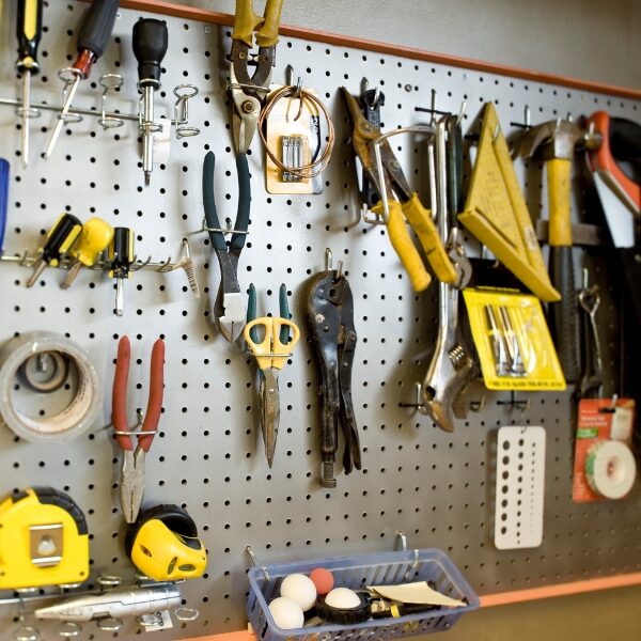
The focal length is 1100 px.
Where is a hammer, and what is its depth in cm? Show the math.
Position in the image: (560, 228)
Edge pixels: (553, 121), (568, 381)
Apparent size = √((568 - 553)² + (381 - 121)²) = 260 px
Physical size ≈ 32.0 cm
Depth = focal length × physical size / apparent size = 1100 × 32.0 / 260 = 135.4 cm
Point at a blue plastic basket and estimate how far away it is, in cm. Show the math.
Position in the image: (356, 581)
Edge pixels: (247, 603), (469, 585)
Apparent size = √((469 - 247)² + (603 - 585)²) = 223 px
Physical size ≈ 24.8 cm
Depth = focal length × physical size / apparent size = 1100 × 24.8 / 223 = 122.3 cm
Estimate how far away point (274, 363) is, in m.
1.18
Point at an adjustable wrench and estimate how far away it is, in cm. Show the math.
Position in the image: (447, 341)
Edge pixels: (447, 119), (447, 431)
Apparent size = 431 - 119 = 312 px
Physical size ≈ 36.1 cm
Depth = focal length × physical size / apparent size = 1100 × 36.1 / 312 = 127.3 cm
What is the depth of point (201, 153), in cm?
118.6
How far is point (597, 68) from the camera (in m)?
1.43
